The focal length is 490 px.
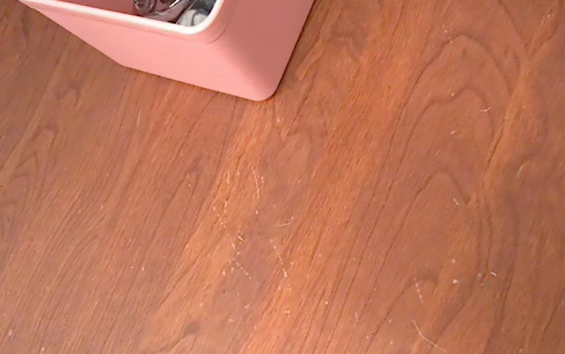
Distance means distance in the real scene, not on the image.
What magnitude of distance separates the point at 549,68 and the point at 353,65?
10.4 cm

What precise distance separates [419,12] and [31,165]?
294mm

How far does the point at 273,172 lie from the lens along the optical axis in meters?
0.288

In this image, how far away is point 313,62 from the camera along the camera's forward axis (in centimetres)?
30.2

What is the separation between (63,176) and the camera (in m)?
0.360

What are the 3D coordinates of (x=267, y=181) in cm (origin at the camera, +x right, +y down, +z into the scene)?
(-0.8, 0.3, 28.8)

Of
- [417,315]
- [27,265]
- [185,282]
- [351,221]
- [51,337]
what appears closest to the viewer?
[417,315]

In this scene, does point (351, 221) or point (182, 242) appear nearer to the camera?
point (351, 221)

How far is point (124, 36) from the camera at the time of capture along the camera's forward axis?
0.288 meters

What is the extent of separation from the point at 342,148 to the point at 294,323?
0.093 m

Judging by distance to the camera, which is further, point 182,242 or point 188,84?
point 188,84

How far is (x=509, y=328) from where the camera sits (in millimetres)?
212

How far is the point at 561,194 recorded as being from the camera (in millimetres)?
222

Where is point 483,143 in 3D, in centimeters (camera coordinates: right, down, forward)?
(10.2, -1.5, 24.4)

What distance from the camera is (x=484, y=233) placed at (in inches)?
9.04

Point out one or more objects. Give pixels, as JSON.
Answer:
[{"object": "box", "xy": [177, 57]}]

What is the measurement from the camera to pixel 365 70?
28.6 cm

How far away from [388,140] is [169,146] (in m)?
0.145
